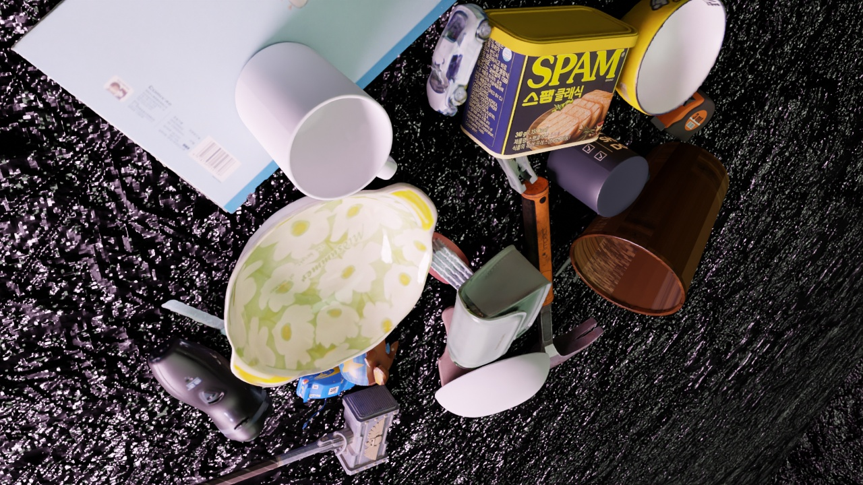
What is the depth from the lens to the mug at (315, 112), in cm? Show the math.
Opposite edges: (259, 50), (369, 183)
Physical size across the line of sight ≈ 11.9 cm
Apparent size = √((369 - 259)² + (183 - 50)²) = 173 px
Focal length ≈ 620 px
Depth = focal length × physical size / apparent size = 620 × 11.9 / 173 = 42.6 cm
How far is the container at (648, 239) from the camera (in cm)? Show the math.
Opposite edges: (681, 142), (618, 306)
Physical size across the line of sight ≈ 20.2 cm
Apparent size = √((681 - 618)² + (306 - 142)²) = 176 px
Depth = focal length × physical size / apparent size = 620 × 20.2 / 176 = 71.2 cm
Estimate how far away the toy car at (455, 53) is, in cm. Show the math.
Opposite edges: (476, 4), (437, 111)
Physical size across the line of sight ≈ 9.1 cm
Apparent size = √((476 - 437)² + (111 - 4)²) = 114 px
Depth = focal length × physical size / apparent size = 620 × 9.1 / 114 = 49.5 cm
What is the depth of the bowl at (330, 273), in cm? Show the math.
Opposite edges: (227, 286), (424, 286)
Physical size across the line of sight ≈ 17.1 cm
Apparent size = 424 - 227 = 197 px
Depth = focal length × physical size / apparent size = 620 × 17.1 / 197 = 53.8 cm
